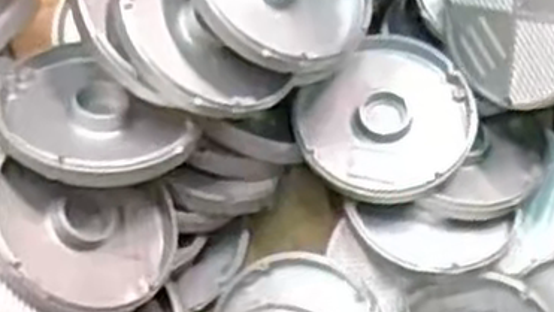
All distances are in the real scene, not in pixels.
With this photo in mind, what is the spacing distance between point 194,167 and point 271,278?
0.13 meters

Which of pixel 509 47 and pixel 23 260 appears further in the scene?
pixel 509 47

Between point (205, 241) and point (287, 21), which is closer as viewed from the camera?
point (287, 21)

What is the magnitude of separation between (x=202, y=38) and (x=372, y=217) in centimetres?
19.7

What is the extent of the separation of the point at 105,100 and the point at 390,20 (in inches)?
10.46

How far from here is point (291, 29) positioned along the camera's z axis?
0.73m

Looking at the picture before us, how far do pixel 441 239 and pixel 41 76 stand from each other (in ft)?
1.05

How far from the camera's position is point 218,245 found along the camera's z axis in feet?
2.88

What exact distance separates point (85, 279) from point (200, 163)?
5.09 inches

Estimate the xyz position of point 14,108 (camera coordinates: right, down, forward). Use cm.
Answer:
(-18.4, -3.4, 76.7)

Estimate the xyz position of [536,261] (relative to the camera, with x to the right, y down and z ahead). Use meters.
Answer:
(0.211, 0.086, 0.849)

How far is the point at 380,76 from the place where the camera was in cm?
84.8

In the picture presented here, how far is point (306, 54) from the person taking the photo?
2.375 ft

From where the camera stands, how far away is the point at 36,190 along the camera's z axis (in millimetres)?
750

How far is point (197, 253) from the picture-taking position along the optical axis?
856mm

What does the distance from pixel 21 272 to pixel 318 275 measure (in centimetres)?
25.9

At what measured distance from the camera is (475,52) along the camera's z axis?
2.666ft

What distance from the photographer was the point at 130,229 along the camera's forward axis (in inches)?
30.68

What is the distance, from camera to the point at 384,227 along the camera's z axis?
0.82 m

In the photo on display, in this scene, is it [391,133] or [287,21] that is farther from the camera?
[391,133]

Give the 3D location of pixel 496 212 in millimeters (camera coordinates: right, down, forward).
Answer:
(170, 44, 814)
